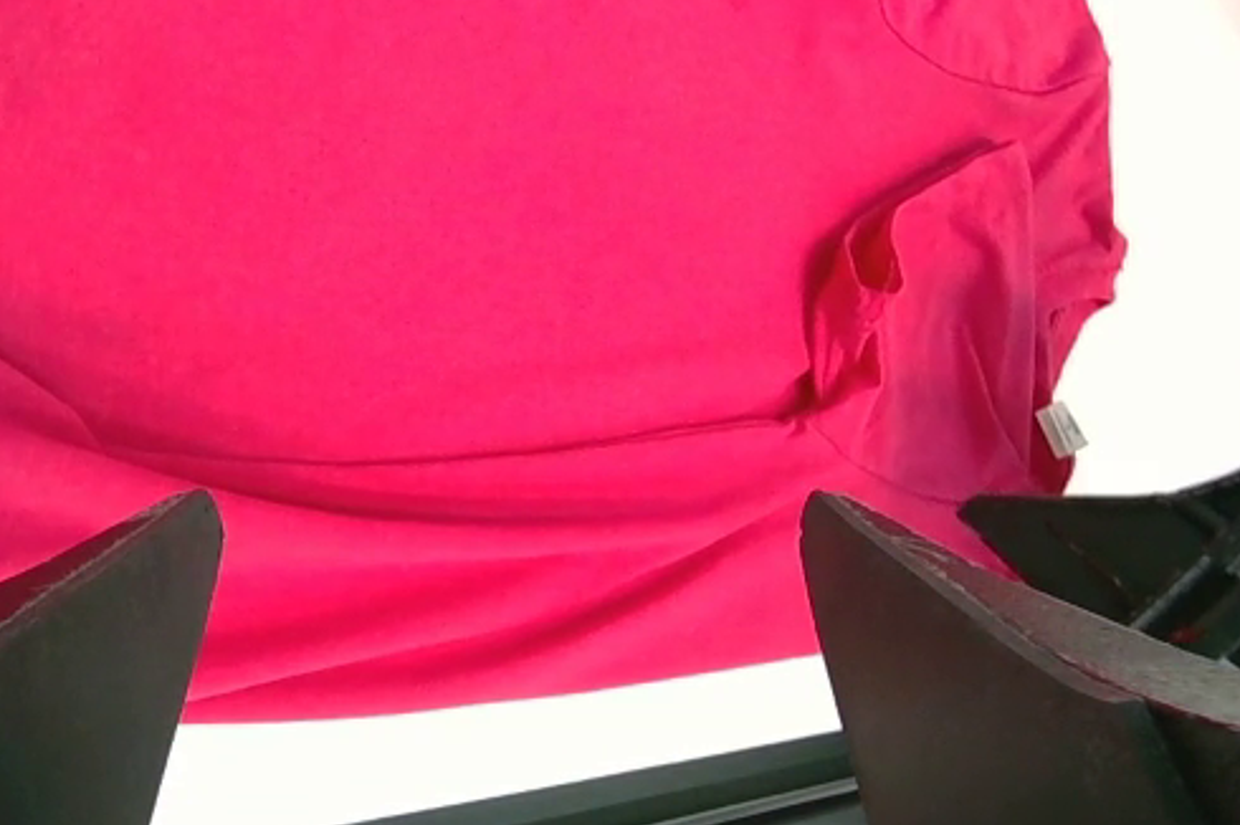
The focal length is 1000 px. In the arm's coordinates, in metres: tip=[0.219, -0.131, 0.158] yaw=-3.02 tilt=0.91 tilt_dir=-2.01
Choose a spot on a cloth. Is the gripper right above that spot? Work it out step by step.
Cloth: at (413, 165)
Going straight down, the gripper lands at: (175, 403)
Gap right in the image ~ 0.074 m
Gap up in the image ~ 0.067 m
Image right, in the arm's axes = (cos(yaw), sin(yaw)) = (cos(-3.02), sin(-3.02)) = (-0.993, -0.121)
Image up, in the arm's axes = (-sin(yaw), cos(yaw)) = (0.121, -0.993)
Move = gap right * image right + gap up * image up = 0.074 * (-0.993, -0.121) + 0.067 * (0.121, -0.993) = (-0.065, -0.075) m
Goal = tip + move = (0.219, -0.131) + (-0.065, -0.075) = (0.154, -0.206) m
Length of the move = sqrt((-0.065)**2 + (-0.075)**2) = 0.099 m
Lined up (within 0.02 m)? 0.099 >= 0.02, so no
